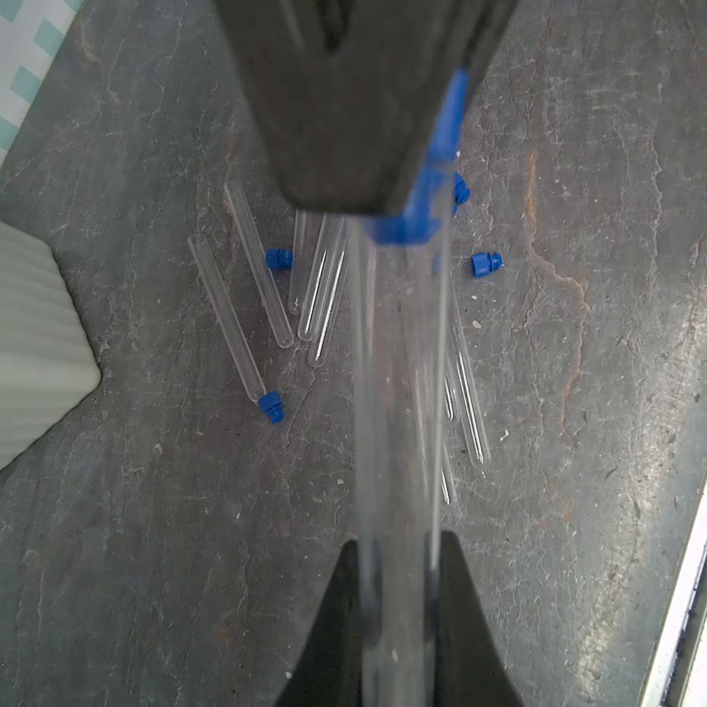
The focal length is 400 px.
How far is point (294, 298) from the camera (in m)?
0.321
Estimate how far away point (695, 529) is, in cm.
23.5
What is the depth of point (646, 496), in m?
0.243
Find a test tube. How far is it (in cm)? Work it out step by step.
Location: (250, 237)
Opposite edges: (229, 179), (288, 347)
Size in the image = sqrt((288 - 229)^2 + (347 - 179)^2) = 178 px
Actual size ≈ 16.0 cm
Distance = focal length * actual size / size in the image = 400 * 16.0 / 178 = 36.0 cm
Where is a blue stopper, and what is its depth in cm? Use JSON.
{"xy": [269, 403], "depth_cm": 29.6}
